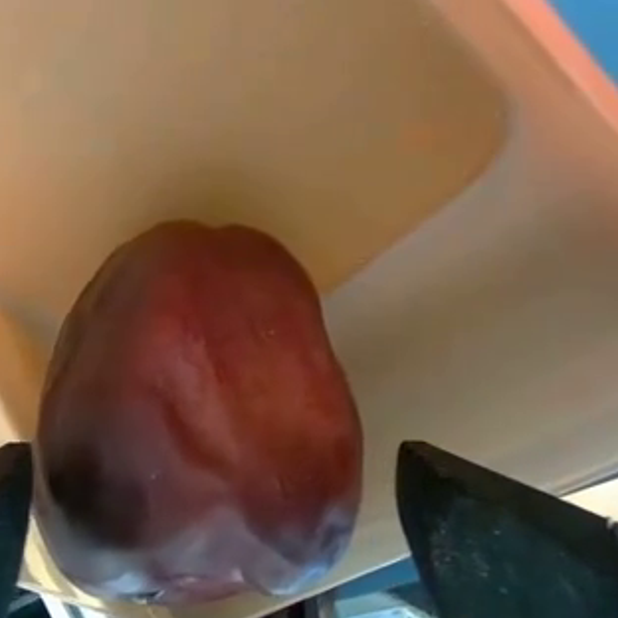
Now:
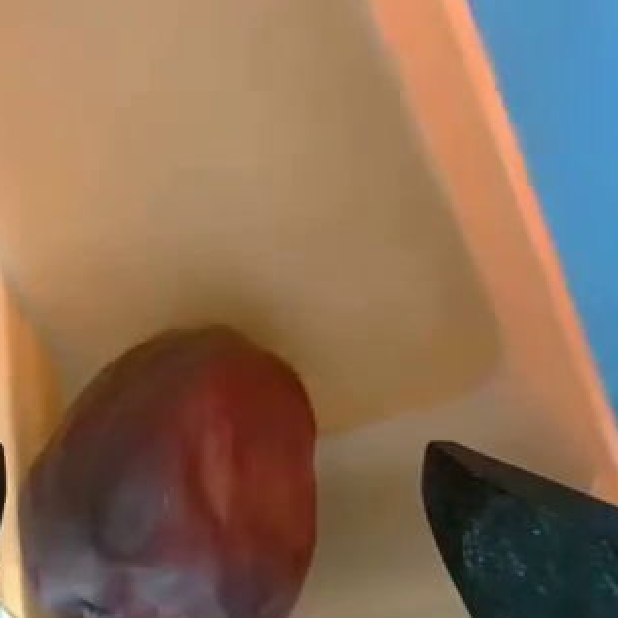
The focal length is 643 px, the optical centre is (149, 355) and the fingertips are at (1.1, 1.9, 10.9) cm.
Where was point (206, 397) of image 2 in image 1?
[166, 318]
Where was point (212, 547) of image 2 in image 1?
[230, 492]
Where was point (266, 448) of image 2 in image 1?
[253, 346]
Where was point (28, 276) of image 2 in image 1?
out of view
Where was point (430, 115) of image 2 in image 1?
out of view
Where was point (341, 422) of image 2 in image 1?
[345, 268]
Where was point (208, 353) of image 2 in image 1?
[154, 264]
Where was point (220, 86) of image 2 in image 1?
out of view
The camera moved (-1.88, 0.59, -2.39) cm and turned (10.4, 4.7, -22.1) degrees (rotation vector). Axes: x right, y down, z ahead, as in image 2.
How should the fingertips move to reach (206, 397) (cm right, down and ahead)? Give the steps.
Match in image 1: (166, 318)
Lens distortion: small
Corrected for the turn = (166, 318) rotated by (-10.4, -4.7, 22.1) degrees = (105, 431)
Disparity in x = 105 - 206 = -101 px
Pixels from centre = 105 - 149 = -44 px
Depth = (focal length * move right - pixels from centre * move ahead) / disparity = (643 * (-1.88) - (-44) * (-2.39)) / (-101) = (-1208.84 - 105.16) / (-101) = -1314 / (-101) = 13.0 cm
Right of the camera = (x - centre x) * depth / focal length = (206 - 149) * 13.0 / 643 = 1.2 cm
Down from the camera = (y - centre y) * depth / focal length = (397 - 355) * 13.0 / 643 = 0.8 cm
From the fingertips = (right, down, depth) - fingertips = (1.2, 0.8, 13.0) - (1.1, 1.9, 10.9) = (0.1, -1.1, 2.1) cm
Between the fingers? no
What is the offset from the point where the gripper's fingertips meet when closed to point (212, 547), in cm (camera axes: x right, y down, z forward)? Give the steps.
Match in image 1: (230, 492)
Lens distortion: small
Corrected for the turn = (230, 492) rotated by (-10.4, -4.7, 22.1) degrees = (98, 629)
Disparity in x = 98 - 212 = -114 px
Pixels from centre = 98 - 149 = -51 px
Depth = (focal length * move right - pixels from centre * move ahead) / disparity = (643 * (-1.88) - (-51) * (-2.39)) / (-114) = (-1208.84 - 121.89) / (-114) = -1330.73 / (-114) = 11.7 cm
Right of the camera = (x - centre x) * depth / focal length = (212 - 149) * 11.7 / 643 = 1.1 cm
Down from the camera = (y - centre y) * depth / focal length = (547 - 355) * 11.7 / 643 = 3.5 cm
From the fingertips = (right, down, depth) - fingertips = (1.1, 3.5, 11.7) - (1.1, 1.9, 10.9) = (0.0, 1.6, 0.8) cm
Between the fingers? no
